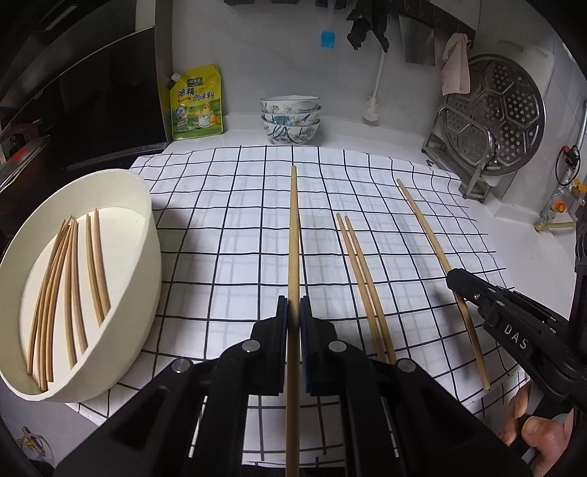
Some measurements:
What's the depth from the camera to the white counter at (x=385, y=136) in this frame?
The image puts the white counter at (x=385, y=136) at a depth of 499 mm.
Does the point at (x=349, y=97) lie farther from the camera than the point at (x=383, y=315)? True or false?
True
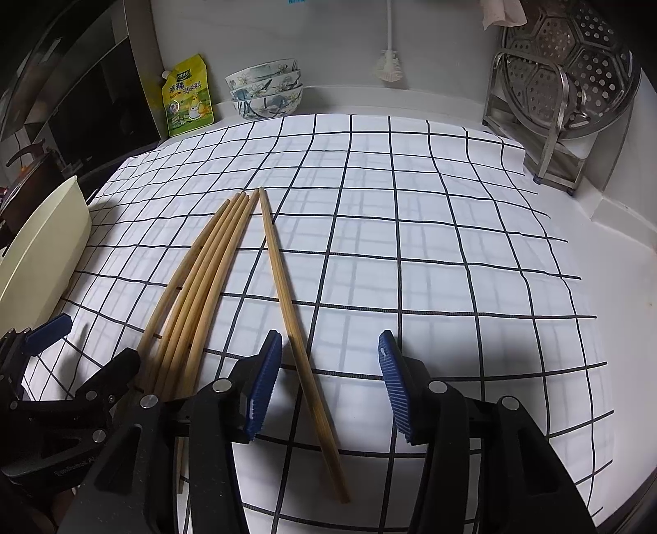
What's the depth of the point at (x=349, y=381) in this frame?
The image puts the point at (x=349, y=381) at a depth of 116 mm.
